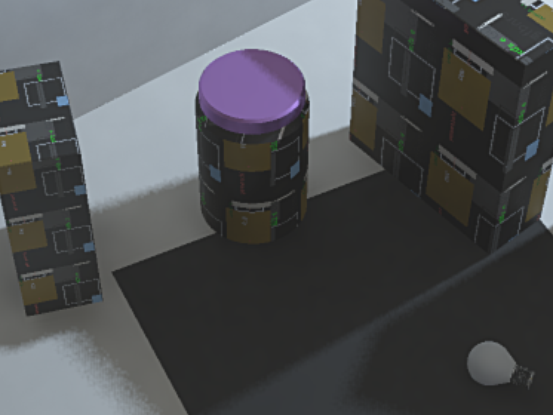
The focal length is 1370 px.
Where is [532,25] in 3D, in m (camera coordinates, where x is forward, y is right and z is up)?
(0.941, 0.177, 0.126)

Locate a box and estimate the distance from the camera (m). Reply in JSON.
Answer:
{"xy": [458, 82], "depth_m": 0.984}

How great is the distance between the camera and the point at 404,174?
43.56 inches

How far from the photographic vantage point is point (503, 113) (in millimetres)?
961

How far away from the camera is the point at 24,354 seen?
100.5 cm

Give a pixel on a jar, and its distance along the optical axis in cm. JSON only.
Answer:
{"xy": [252, 145], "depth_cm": 98.4}

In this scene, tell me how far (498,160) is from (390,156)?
5.32 inches

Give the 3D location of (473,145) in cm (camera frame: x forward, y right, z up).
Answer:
(100.9, 14.6, 4.6)

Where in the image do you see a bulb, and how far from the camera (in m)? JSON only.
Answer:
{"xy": [495, 366], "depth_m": 0.965}

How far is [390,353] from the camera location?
3.300 feet

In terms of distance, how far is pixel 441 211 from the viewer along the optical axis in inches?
42.92

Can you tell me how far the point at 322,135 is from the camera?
115.3 cm

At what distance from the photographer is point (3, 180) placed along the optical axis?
0.915 meters

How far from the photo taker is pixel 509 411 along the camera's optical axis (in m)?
0.973
